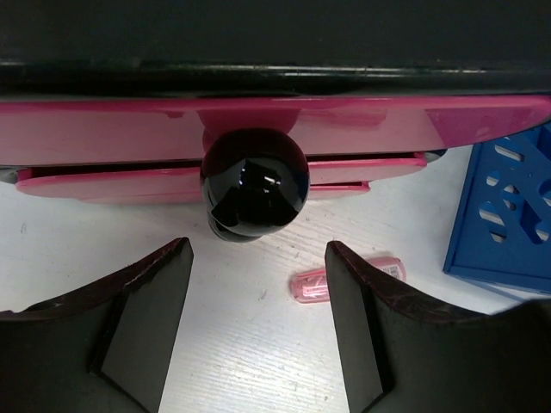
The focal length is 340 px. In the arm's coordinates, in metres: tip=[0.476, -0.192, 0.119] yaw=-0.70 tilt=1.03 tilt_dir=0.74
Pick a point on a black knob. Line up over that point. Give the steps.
Black knob: pixel (253, 181)
Going straight down, the gripper lands at: (234, 250)
Error right in the picture ≈ -0.011 m, after correcting for the viewing angle (in raw pixels, the point is right of the landing spot)
Error up in the picture ≈ 0.015 m
Picture right, in the arm's axes = (cos(yaw), sin(yaw)) = (cos(-0.70), sin(-0.70)) = (0.765, -0.644)
Picture up, in the arm's axes = (-sin(yaw), cos(yaw)) = (0.644, 0.765)
Move = error right · picture right + error up · picture up = -0.011 · (0.765, -0.644) + 0.015 · (0.644, 0.765) = (0.001, 0.019) m
New position = tip + move = (0.476, -0.192) + (0.001, 0.019) = (0.477, -0.173) m
Length of the move = √(0.001² + 0.019²) = 0.019 m
Lined up already (within 0.02 m)? 0.019 < 0.02, so yes
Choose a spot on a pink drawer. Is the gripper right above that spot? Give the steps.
Pink drawer: pixel (103, 129)
Going straight down, the gripper lands at: (234, 250)
Error right in the picture ≈ -0.048 m
Error up in the picture ≈ 0.026 m
Picture right, in the arm's axes = (cos(yaw), sin(yaw)) = (cos(-0.70), sin(-0.70)) = (0.765, -0.644)
Picture up, in the arm's axes = (-sin(yaw), cos(yaw)) = (0.644, 0.765)
Move = error right · picture right + error up · picture up = -0.048 · (0.765, -0.644) + 0.026 · (0.644, 0.765) = (-0.020, 0.051) m
New position = tip + move = (0.476, -0.192) + (-0.020, 0.051) = (0.456, -0.141) m
Length of the move = √((-0.020)² + 0.051²) = 0.055 m
Lined up (within 0.02 m)? 0.055 ≥ 0.02, so no
